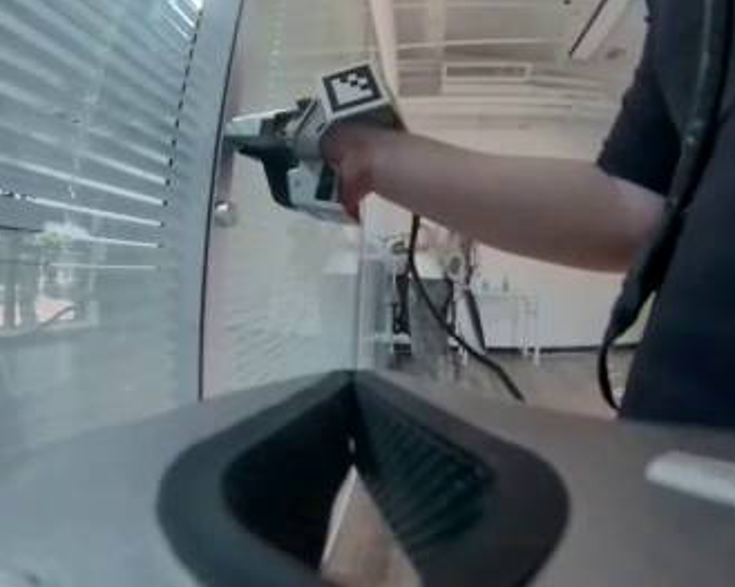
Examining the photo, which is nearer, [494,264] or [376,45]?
[376,45]

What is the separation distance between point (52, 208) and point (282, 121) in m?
0.233

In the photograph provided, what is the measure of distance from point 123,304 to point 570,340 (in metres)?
3.933

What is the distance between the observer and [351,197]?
0.319 meters

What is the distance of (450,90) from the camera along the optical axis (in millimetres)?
2956

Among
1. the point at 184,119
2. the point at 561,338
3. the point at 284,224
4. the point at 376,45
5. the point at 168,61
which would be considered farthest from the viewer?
the point at 561,338

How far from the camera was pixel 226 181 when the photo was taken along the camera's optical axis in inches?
13.80

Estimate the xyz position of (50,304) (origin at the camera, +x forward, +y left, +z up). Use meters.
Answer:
(0.196, 0.234, -0.023)

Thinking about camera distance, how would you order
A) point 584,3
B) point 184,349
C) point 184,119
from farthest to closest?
point 584,3 → point 184,349 → point 184,119

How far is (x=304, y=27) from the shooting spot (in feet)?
1.840

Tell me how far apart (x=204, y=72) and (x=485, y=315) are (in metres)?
3.474

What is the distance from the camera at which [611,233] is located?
26.3 centimetres

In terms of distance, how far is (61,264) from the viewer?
0.656ft

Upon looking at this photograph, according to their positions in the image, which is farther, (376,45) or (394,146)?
(376,45)

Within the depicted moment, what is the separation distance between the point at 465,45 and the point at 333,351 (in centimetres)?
336.5

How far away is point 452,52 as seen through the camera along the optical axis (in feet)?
9.612

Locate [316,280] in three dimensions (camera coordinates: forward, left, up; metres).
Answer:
(0.819, 0.124, 0.030)

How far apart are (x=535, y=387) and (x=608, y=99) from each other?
117.53 inches

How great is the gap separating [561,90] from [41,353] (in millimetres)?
4040

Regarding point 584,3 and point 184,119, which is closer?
point 184,119

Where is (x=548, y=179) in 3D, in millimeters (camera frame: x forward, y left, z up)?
(262, -156, 90)

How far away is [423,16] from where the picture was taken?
2526 mm

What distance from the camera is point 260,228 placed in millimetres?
503
